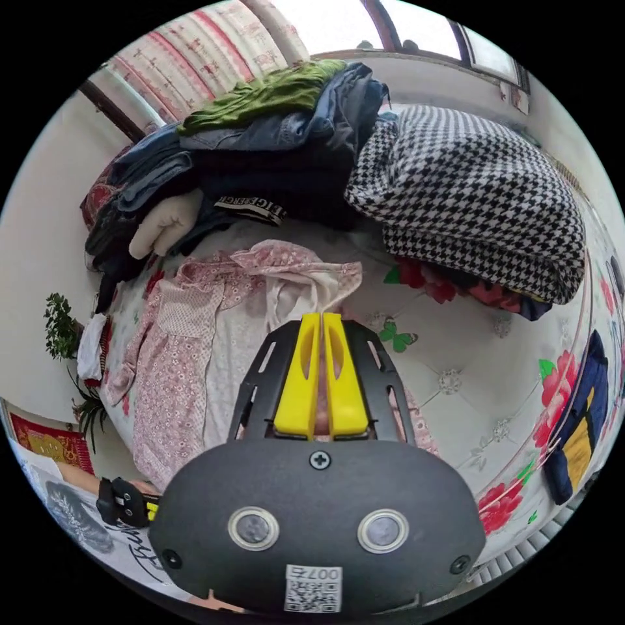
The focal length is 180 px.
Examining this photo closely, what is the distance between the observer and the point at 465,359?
178 millimetres

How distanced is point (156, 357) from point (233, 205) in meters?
0.372

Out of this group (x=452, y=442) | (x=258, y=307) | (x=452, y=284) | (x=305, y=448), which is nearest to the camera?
(x=305, y=448)

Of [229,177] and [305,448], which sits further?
[229,177]

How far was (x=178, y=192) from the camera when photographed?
295 mm

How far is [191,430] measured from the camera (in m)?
0.250

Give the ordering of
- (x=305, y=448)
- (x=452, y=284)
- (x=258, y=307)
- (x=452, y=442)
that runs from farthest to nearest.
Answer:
(x=258, y=307), (x=452, y=284), (x=452, y=442), (x=305, y=448)

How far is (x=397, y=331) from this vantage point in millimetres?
216

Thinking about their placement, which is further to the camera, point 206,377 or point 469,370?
point 206,377

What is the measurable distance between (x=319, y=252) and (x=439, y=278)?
0.622 feet

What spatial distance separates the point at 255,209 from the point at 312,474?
30.4 cm

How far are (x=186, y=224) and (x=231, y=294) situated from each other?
0.864ft

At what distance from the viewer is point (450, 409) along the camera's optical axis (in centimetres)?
16.7

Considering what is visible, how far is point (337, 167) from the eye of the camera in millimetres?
182

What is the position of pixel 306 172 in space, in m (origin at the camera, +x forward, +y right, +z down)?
(0.198, -0.004, -0.194)

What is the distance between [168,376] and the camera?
306mm

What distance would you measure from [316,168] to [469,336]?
296 millimetres

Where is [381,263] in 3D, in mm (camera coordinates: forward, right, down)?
(250, 106, -81)

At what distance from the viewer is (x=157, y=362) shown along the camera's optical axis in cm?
33.1

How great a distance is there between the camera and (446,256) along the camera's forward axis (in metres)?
0.172

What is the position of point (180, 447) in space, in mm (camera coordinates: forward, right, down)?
(245, -250, 248)

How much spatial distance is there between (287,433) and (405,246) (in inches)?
8.94

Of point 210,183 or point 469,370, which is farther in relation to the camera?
point 210,183
